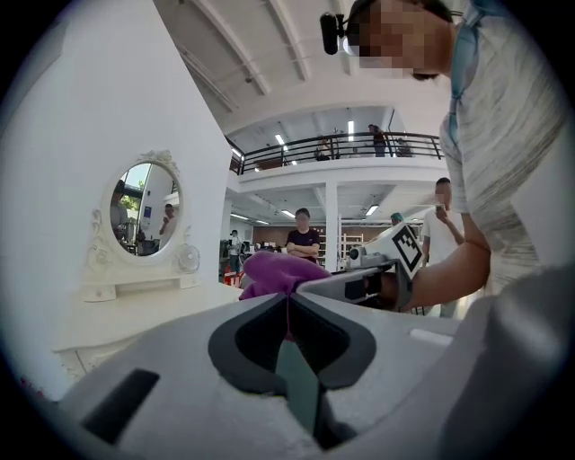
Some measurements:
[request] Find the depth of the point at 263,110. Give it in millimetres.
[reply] Approximately 3235 mm.
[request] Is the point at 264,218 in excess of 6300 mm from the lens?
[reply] Nope
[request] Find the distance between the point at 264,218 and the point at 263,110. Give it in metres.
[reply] My estimate is 3.504 m.
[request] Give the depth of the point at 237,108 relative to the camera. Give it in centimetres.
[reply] I'd say 361.6 cm.
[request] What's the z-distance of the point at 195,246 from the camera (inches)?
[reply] The depth is 34.9 in.
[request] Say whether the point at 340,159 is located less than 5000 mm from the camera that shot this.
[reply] Yep
